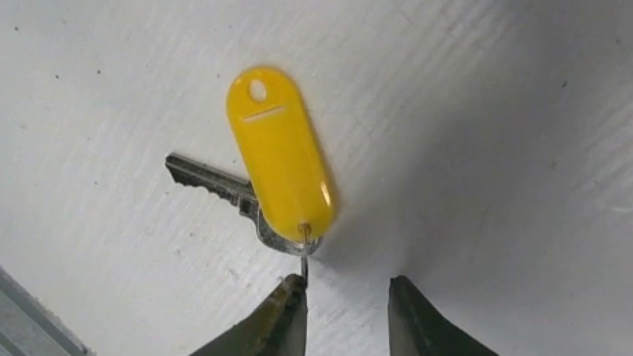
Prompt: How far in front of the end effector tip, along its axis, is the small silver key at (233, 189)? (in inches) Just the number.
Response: 1.0

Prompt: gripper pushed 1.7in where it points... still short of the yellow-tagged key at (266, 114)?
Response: No.

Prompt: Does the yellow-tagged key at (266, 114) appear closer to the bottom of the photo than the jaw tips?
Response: No.

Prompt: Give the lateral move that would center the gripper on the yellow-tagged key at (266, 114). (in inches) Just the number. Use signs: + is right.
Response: -0.8

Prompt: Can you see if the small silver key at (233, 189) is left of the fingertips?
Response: Yes.

